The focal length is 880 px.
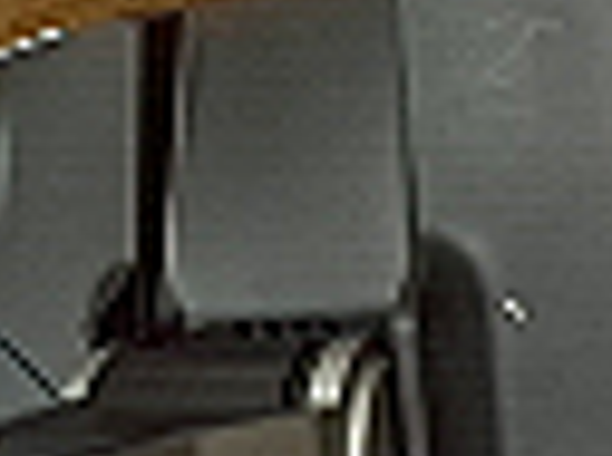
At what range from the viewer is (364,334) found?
1.447 feet

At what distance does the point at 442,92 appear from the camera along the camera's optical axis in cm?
49.8

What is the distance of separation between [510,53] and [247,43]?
20.9 centimetres

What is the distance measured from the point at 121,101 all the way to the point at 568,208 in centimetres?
31.2

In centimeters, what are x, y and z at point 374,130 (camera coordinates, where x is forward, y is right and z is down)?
(55.7, 4.2, -6.2)

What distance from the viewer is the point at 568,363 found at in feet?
1.478

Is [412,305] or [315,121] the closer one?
[412,305]

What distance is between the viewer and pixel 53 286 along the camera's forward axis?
61.4 cm

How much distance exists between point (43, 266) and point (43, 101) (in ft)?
0.414

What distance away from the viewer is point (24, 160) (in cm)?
64.5

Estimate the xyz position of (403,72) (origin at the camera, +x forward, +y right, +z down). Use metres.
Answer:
(0.513, 0.056, -0.091)

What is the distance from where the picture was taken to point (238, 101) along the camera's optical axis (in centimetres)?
61.5

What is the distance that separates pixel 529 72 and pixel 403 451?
208mm

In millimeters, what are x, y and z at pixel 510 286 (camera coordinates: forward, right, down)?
(466, 103, 29)

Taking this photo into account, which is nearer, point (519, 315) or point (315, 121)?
point (519, 315)

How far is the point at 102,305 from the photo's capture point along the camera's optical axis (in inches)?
22.93

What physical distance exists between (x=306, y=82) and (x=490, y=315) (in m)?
0.213

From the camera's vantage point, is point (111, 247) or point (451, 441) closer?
point (451, 441)

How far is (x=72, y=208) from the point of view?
616mm

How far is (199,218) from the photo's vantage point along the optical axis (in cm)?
60.7

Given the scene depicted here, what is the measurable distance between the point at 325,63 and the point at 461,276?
0.191 metres
